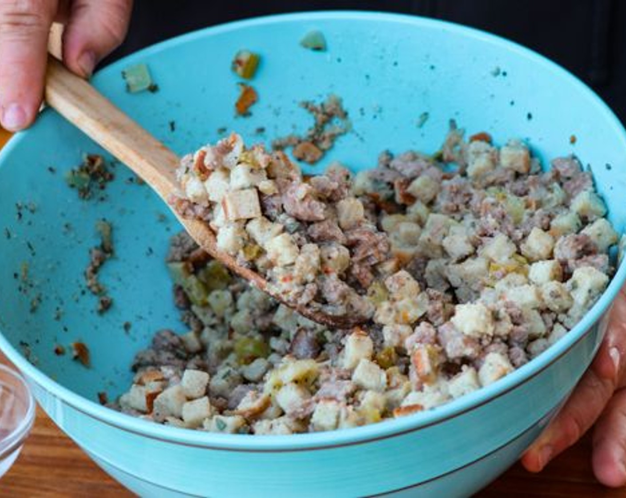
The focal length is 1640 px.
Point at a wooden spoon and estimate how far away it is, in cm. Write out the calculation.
Position in the image: (150, 166)
Opposite edges: (47, 69), (351, 327)
Size in the image = sqrt((351 - 47)**2 + (327 - 69)**2) = 399 px
Physical size ~ 18.0 cm
Distance = focal length * physical size / size in the image = 1640 * 18.0 / 399 = 74.0 cm
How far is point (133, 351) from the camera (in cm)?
79.4
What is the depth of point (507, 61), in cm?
78.4
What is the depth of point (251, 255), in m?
0.706
